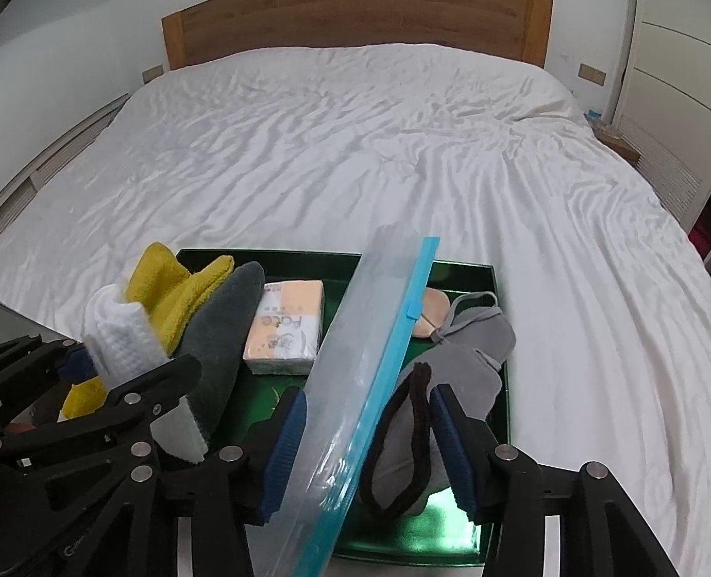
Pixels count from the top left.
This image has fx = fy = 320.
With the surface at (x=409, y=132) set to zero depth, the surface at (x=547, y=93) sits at twenty centimetres.
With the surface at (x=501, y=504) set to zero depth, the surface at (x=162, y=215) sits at thirty-five centimetres.
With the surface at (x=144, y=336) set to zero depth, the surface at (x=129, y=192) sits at thirty-six centimetres.
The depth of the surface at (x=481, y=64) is eighty-four centimetres.
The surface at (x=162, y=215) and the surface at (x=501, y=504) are fifty-one centimetres apart.
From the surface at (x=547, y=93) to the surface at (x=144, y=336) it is one hundred twenty centimetres.
